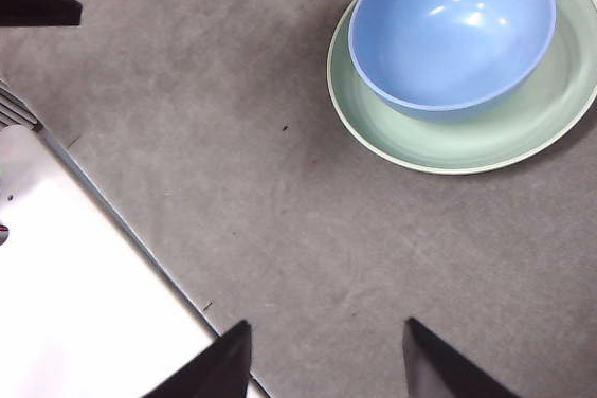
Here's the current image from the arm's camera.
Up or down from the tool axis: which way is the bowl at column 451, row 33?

Go up.

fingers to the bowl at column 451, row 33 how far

Estimated at 32.8 cm.

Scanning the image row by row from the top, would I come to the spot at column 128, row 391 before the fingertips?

No.

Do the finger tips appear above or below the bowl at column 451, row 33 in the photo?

In the photo, the finger tips are below the bowl at column 451, row 33.

